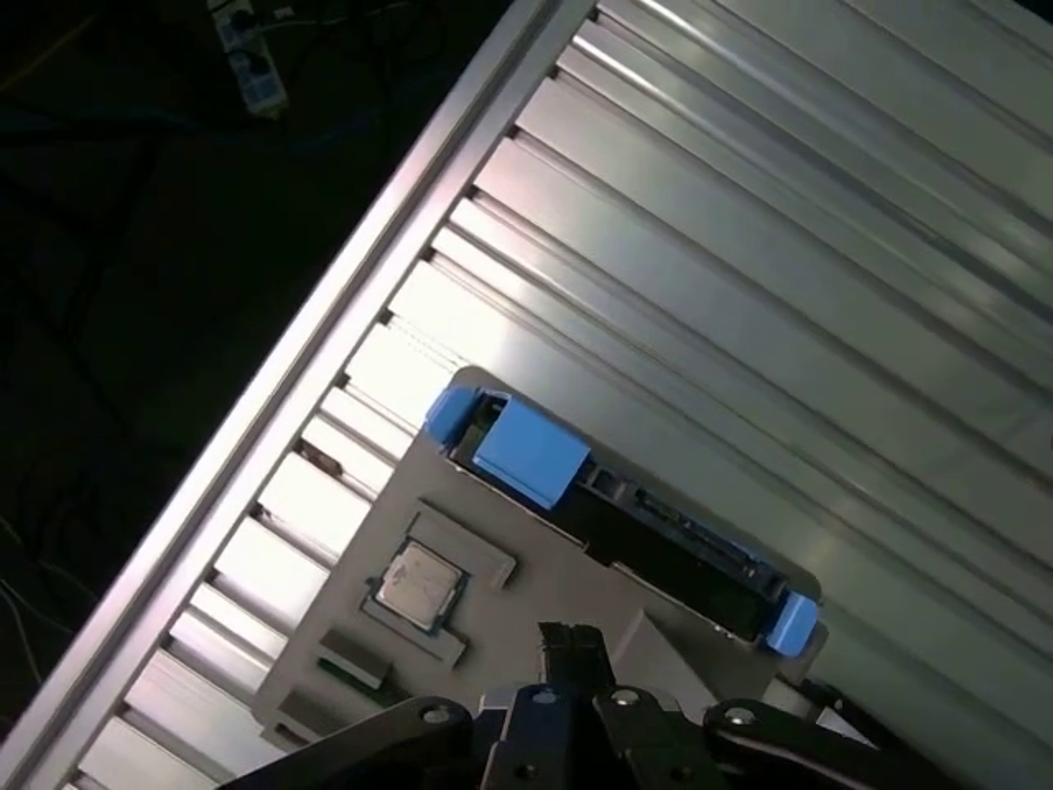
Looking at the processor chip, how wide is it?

about 1.4 in

